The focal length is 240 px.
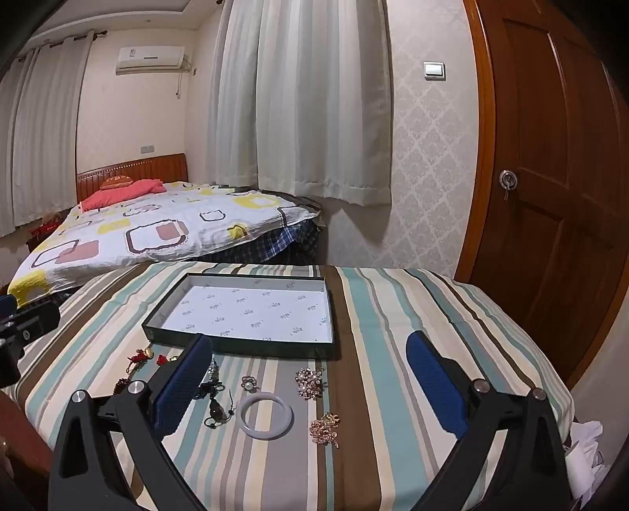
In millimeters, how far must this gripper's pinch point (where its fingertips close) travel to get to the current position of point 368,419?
210

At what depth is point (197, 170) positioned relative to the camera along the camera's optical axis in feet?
7.572

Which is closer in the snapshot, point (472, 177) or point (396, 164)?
point (472, 177)

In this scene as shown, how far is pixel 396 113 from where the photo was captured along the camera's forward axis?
2.532ft

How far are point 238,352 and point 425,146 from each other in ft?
2.973

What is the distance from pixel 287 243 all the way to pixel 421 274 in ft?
1.950

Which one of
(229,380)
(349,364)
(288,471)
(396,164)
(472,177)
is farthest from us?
(396,164)

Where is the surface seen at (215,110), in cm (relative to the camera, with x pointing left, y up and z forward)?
(71.7, 124.4, 148.5)

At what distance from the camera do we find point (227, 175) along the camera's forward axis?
1534mm

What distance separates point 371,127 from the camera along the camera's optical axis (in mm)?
791

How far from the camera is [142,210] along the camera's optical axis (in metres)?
1.107

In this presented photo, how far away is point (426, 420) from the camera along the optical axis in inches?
9.48

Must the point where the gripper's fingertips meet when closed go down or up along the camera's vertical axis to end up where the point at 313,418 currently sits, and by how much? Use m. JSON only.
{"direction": "down", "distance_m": 0.148}

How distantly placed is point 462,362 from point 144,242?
3.271 ft

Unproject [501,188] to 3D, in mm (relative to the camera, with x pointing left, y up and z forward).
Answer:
(-670, 281, 596)

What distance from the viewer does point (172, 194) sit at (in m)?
1.672

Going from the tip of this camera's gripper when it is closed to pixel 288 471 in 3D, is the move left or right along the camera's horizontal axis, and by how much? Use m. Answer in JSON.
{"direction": "left", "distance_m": 0.021}

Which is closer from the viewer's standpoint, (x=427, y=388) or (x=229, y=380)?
(x=427, y=388)

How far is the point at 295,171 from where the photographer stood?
1089 mm

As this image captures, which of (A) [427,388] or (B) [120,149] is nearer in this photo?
(A) [427,388]

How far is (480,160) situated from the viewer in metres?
0.613

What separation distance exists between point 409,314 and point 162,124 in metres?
3.058

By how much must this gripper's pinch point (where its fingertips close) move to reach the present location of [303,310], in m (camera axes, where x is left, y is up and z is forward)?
(0.009, -0.044, 0.341)

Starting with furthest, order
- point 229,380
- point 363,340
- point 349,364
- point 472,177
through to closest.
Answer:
point 472,177 → point 363,340 → point 349,364 → point 229,380

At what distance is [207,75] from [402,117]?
2.183 metres

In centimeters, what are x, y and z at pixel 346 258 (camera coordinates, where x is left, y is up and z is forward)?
(-19.7, 5.6, 120.3)

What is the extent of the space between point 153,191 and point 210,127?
81.8cm
